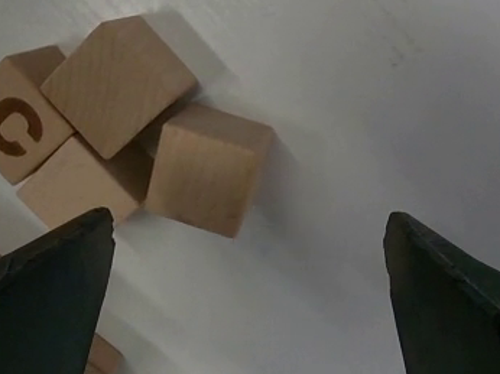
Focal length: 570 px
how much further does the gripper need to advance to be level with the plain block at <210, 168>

2.2 cm

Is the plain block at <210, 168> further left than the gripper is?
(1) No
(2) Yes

(2)

